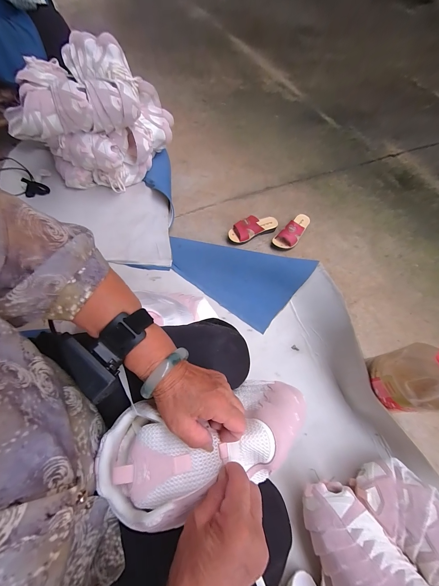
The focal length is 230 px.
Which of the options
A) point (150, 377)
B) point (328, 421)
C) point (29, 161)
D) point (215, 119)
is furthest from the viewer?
point (215, 119)

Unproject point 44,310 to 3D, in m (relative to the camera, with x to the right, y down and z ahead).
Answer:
(-0.177, 0.018, 0.236)

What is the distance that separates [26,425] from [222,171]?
3.785ft

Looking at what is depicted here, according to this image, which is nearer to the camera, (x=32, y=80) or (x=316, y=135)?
(x=32, y=80)

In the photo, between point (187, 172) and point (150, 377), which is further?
point (187, 172)

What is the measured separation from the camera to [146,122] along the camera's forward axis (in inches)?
39.15

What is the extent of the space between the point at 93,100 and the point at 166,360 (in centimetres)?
97.5

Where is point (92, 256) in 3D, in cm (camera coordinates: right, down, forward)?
(-13.3, -3.8, 24.5)

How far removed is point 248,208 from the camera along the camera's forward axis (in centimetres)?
103.4

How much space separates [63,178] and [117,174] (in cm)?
25.6

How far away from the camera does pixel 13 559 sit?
0.141 metres

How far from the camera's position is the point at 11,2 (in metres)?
0.790

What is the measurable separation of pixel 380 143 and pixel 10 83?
5.823ft

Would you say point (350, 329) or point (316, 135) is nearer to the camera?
point (350, 329)

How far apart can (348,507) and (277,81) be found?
2.179 metres

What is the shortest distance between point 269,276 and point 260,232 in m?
0.237

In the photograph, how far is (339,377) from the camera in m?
0.717

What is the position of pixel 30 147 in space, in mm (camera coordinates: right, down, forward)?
(-836, -644, 1036)

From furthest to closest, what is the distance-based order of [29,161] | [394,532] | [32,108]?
1. [29,161]
2. [32,108]
3. [394,532]

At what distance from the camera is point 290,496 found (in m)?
0.623

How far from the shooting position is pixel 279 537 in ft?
0.963

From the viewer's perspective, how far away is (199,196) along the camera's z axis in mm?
1087

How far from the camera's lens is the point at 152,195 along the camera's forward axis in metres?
1.004
